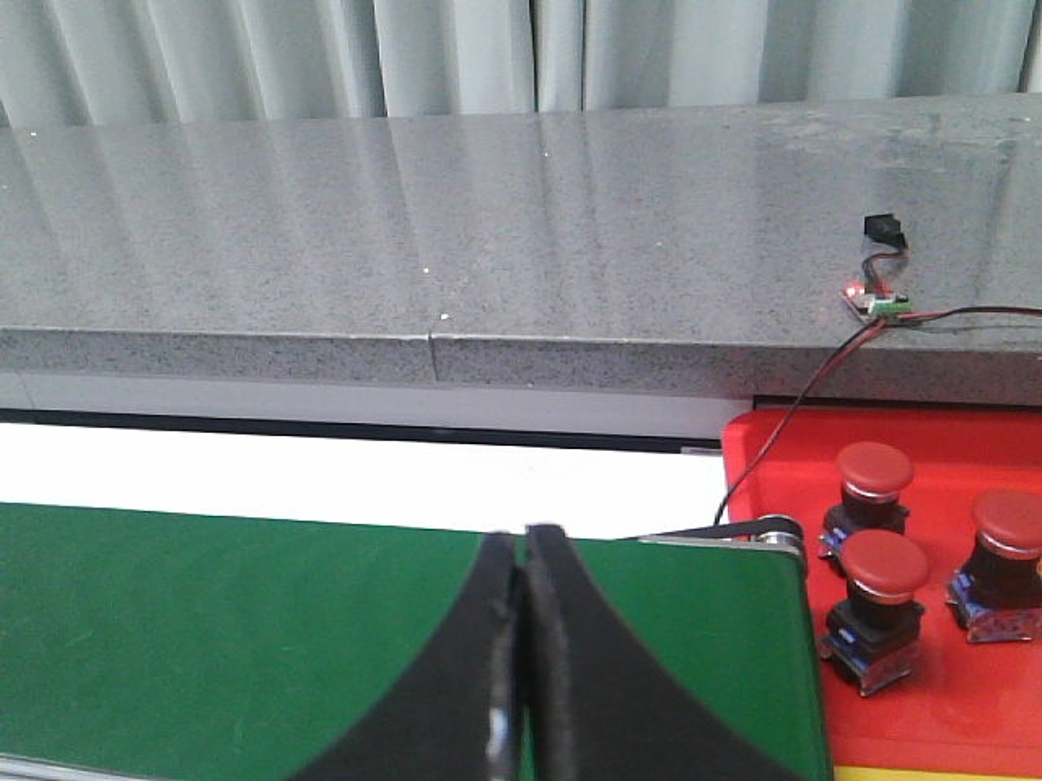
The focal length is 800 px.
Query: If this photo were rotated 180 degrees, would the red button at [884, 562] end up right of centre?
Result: No.
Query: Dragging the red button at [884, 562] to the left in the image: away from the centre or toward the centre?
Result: Toward the centre.
